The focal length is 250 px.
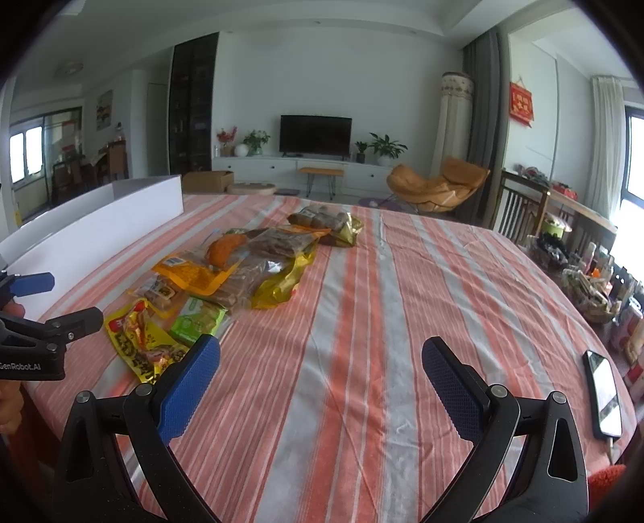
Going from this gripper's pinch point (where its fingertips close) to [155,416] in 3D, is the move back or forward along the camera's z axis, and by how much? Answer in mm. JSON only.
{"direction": "back", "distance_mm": 77}

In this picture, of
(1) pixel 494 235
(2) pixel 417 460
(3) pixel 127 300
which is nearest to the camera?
(2) pixel 417 460

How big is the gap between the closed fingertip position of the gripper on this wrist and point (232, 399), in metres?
0.118

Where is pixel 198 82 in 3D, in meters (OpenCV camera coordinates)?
(-1.637, -2.493, 2.402)

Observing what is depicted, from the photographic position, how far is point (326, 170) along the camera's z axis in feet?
8.719

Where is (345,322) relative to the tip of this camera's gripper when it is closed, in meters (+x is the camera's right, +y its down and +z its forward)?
(0.030, 0.027, 0.151)

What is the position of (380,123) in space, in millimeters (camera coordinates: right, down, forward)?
(743, -1708, 2566)

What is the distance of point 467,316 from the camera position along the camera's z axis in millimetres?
290

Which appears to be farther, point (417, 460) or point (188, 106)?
point (188, 106)

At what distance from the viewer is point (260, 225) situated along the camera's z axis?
51.7 centimetres

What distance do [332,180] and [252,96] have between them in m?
1.570

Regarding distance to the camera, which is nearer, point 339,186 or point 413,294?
point 413,294

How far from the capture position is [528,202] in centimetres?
144.8

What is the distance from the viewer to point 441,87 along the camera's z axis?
209.8 centimetres

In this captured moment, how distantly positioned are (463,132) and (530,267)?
2485 mm

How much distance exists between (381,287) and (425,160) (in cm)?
293.5

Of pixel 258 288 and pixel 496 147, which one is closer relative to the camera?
pixel 258 288

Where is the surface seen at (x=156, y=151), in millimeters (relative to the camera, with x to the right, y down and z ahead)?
(-2919, -2062, 3434)

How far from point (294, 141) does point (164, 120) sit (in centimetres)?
262.9

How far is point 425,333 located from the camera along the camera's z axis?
265 millimetres

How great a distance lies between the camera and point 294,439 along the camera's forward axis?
156mm

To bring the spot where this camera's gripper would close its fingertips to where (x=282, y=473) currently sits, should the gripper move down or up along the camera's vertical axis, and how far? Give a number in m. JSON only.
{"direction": "down", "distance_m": 0.110}

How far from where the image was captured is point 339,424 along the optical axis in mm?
169

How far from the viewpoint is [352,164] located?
2.682 m

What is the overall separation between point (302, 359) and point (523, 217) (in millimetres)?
2207

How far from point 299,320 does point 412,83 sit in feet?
10.601

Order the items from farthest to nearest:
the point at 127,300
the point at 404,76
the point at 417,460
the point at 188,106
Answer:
the point at 188,106 > the point at 404,76 > the point at 127,300 > the point at 417,460
